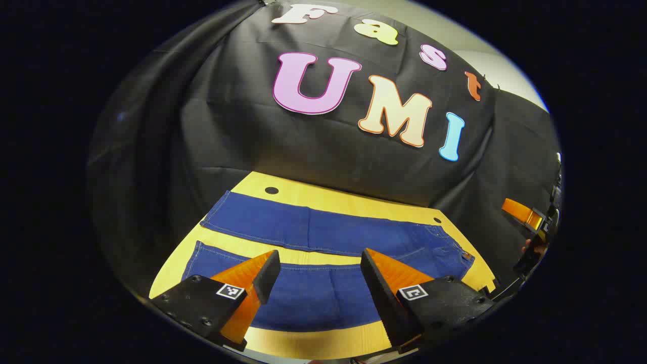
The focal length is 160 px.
Which sits closer to the camera, the spot at (410, 108) or the jeans @ (323, 233), in this frame?
the jeans @ (323, 233)
Depth of the spot at (342, 151) from the viewer, in cm? No need to be exact. Say it as you would aloud.
sixty-six centimetres
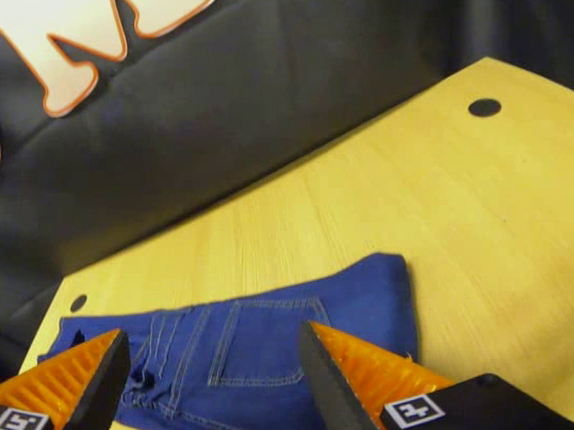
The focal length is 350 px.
Which sits closer to the camera, the spot at (263, 36) or the waist @ (219, 361), in this frame?
the waist @ (219, 361)
Depth of the spot at (83, 36) from the viewer, in cm? No need to be exact. Say it as you would aloud.
forty-three centimetres
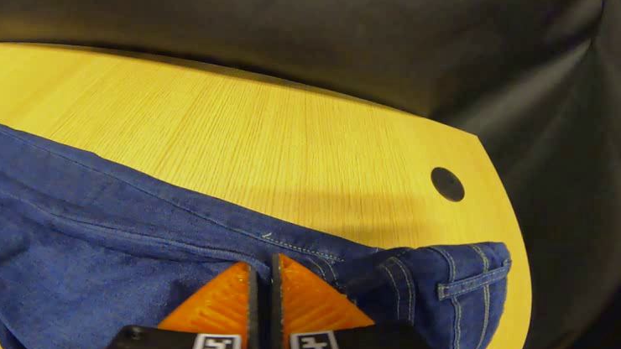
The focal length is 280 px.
Which sits closer to the camera, the jeans @ (64, 230) or the spot at (451, 65), in this frame?
the jeans @ (64, 230)
Depth of the spot at (152, 44) from the viewer, in cm? No need to be exact. Say it as you would aloud.
twenty-seven centimetres
